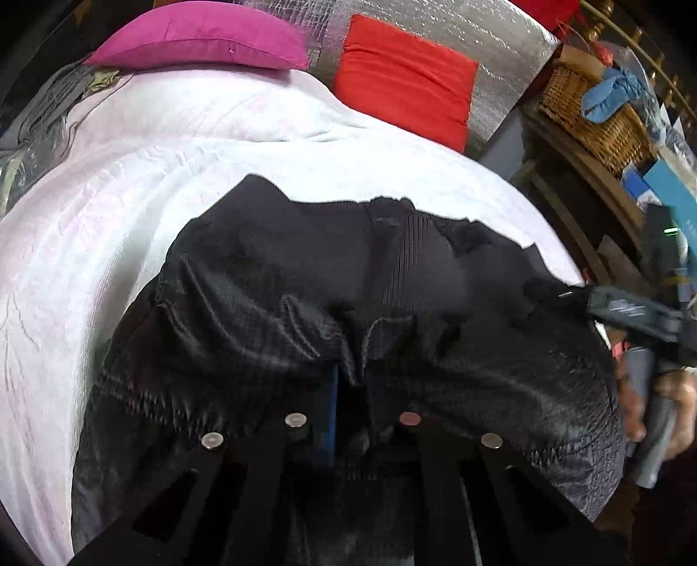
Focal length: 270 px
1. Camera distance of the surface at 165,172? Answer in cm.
Close to 21.6cm.
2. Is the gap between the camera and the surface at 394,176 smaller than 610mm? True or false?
true
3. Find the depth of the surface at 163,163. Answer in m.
I'd say 0.225m.
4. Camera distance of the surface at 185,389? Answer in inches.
Roughly 4.1in from the viewpoint.
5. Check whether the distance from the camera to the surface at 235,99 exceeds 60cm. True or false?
false
